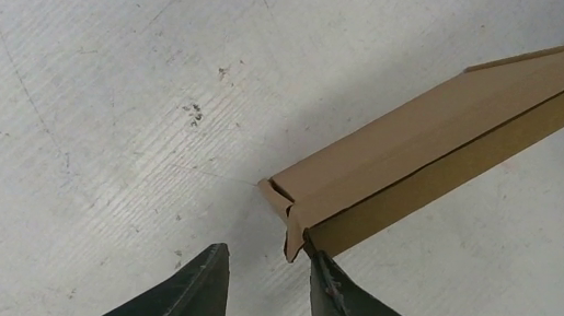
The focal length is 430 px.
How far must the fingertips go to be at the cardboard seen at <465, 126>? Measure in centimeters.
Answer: 8.4
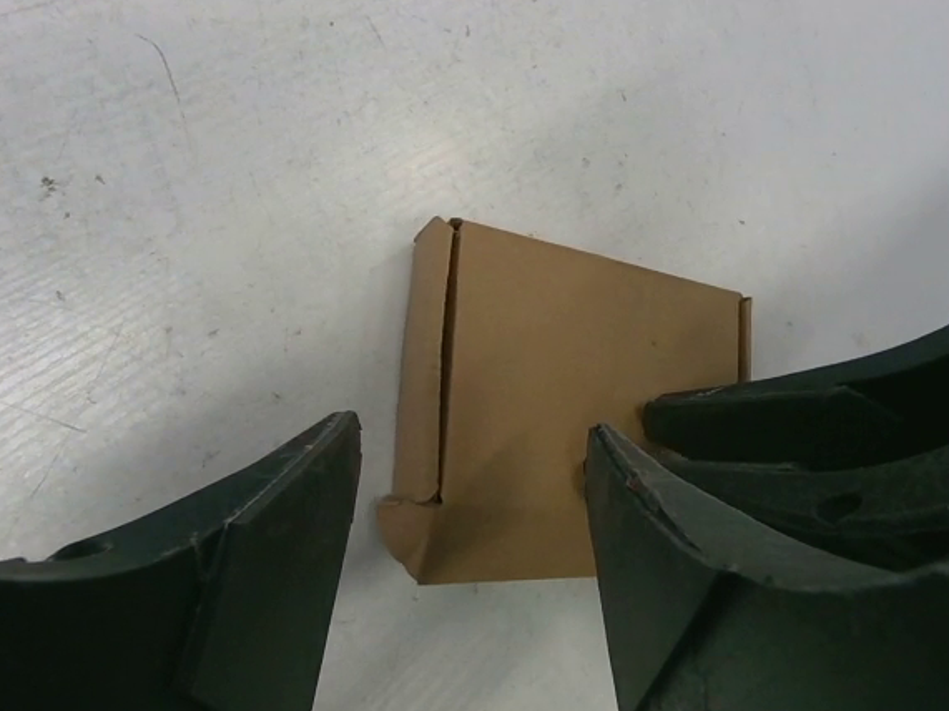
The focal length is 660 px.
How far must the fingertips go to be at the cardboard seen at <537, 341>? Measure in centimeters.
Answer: 5.9
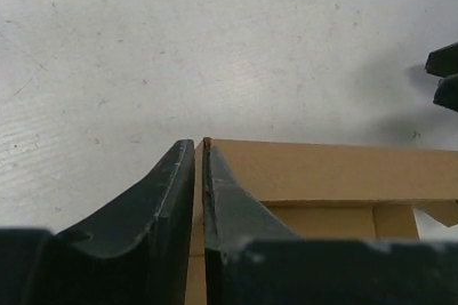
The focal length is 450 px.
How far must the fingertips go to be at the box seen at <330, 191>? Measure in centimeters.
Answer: 5.1
